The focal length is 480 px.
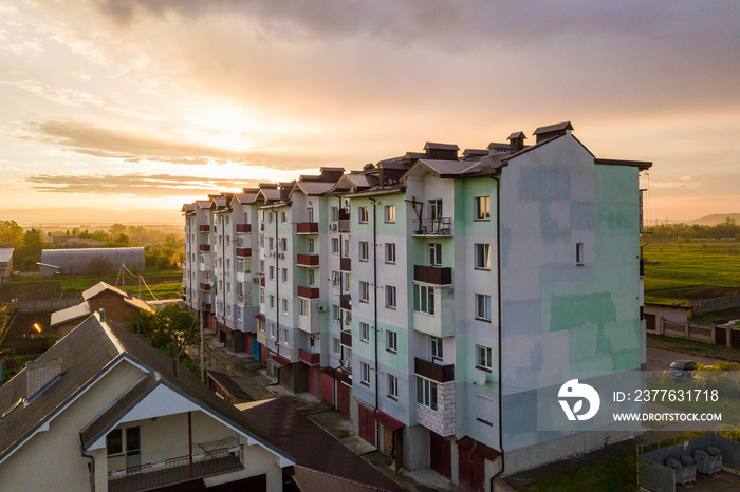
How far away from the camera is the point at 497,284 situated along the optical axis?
23.4m

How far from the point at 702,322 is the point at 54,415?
6987 cm

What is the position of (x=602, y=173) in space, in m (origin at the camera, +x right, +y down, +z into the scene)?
(13.07, -4.08, 27.20)

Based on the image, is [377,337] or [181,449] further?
[377,337]

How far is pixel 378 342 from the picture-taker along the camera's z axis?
29125 mm

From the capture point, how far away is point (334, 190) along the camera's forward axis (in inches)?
1442

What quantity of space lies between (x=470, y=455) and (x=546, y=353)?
640 cm

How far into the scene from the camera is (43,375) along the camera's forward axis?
17016mm

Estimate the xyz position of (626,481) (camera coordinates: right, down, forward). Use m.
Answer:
(12.42, 11.45, 23.41)

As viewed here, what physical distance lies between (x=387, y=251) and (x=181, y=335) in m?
27.0

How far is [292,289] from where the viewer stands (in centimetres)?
4028

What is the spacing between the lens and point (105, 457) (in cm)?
1379

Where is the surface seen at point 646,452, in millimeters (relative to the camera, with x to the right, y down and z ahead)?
(14898, 11138, 26031)

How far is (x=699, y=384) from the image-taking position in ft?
115

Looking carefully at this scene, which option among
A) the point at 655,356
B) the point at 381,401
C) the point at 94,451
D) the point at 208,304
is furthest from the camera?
the point at 208,304

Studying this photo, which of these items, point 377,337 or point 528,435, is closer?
point 528,435

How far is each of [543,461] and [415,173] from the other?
16.4 m

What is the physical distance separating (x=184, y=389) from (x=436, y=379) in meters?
13.2

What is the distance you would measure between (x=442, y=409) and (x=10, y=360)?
4364 centimetres

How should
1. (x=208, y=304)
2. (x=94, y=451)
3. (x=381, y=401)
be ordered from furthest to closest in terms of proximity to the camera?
(x=208, y=304), (x=381, y=401), (x=94, y=451)

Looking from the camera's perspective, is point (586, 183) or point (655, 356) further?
point (655, 356)

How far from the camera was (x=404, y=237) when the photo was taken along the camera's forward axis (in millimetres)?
26859

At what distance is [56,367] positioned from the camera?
687 inches
